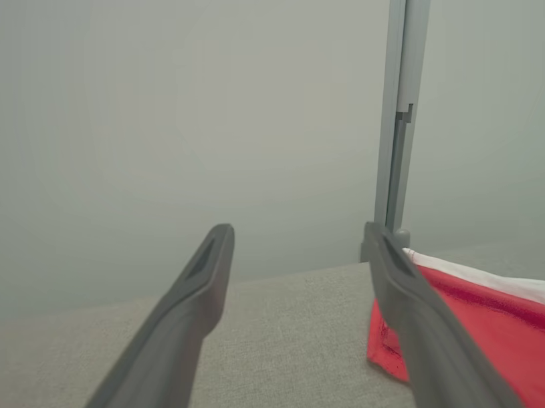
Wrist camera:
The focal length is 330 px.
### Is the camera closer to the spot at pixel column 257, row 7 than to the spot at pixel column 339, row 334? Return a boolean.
False

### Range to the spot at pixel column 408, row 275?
It's 81 mm away.

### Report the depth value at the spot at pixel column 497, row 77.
573 mm.

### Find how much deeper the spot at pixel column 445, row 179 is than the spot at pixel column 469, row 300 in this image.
The spot at pixel column 445, row 179 sits 379 mm further back.

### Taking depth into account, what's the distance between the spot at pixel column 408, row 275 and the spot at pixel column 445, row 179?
Around 660 mm, point to point.

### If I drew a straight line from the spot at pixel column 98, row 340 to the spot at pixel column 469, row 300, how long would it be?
Roughly 321 mm.

